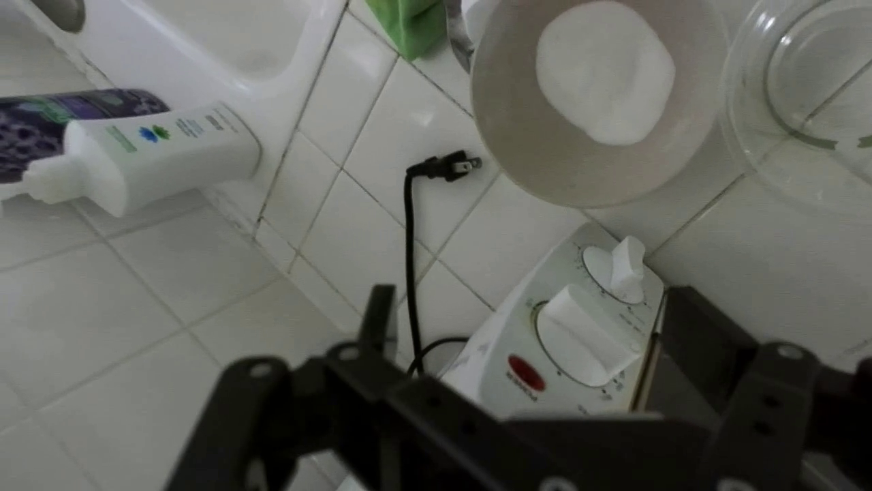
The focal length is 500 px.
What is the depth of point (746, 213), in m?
0.289
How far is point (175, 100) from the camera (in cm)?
50.2
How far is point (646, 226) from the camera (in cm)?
31.8
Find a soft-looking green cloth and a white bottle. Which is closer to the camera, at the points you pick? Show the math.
Soft-looking green cloth: at (419, 24), depth ≈ 32.4 cm
White bottle: at (134, 159), depth ≈ 37.1 cm
Comparison: 32.4 < 37.1
Answer: soft-looking green cloth
